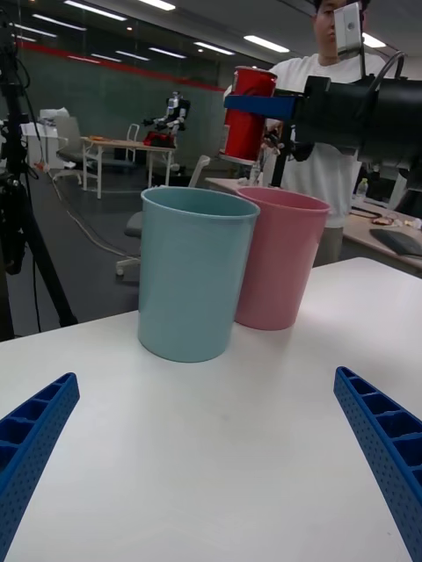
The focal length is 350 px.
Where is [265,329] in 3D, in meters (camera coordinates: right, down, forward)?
(0.091, 0.076, 0.558)

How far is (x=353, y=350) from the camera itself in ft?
1.791

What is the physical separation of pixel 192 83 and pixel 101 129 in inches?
63.25

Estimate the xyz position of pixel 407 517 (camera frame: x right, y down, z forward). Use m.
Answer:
(0.058, 0.069, 0.100)

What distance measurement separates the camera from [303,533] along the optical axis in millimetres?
282

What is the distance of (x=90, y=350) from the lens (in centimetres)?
44.1

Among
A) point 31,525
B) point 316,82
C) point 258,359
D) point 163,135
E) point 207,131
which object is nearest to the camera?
point 31,525

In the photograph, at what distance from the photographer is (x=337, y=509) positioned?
0.306 meters

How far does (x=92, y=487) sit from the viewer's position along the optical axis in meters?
0.283

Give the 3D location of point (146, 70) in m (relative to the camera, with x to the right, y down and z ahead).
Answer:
(-0.932, -3.127, 5.043)

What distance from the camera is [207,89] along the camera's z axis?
17.893 ft

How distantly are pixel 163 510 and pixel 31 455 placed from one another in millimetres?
213

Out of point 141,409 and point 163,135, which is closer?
point 141,409

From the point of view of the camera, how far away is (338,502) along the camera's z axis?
1.022ft

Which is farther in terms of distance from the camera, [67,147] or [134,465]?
[67,147]

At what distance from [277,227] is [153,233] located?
0.183 metres

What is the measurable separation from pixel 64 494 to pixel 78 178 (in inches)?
189.77

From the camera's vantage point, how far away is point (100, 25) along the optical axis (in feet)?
14.969

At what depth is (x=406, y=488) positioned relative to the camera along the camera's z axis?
0.100 metres

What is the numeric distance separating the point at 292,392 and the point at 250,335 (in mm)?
128

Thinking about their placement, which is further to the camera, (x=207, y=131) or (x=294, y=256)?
(x=207, y=131)

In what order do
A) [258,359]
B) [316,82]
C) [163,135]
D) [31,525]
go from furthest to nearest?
[163,135] → [258,359] → [316,82] → [31,525]

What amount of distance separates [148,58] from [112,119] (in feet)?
3.395
